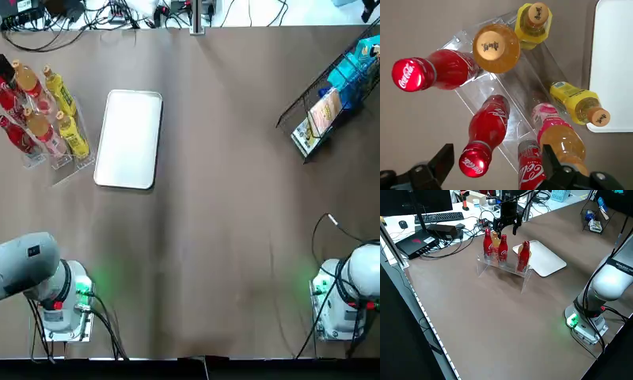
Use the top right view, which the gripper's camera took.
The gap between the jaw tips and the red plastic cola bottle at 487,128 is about thirty-one millimetres.
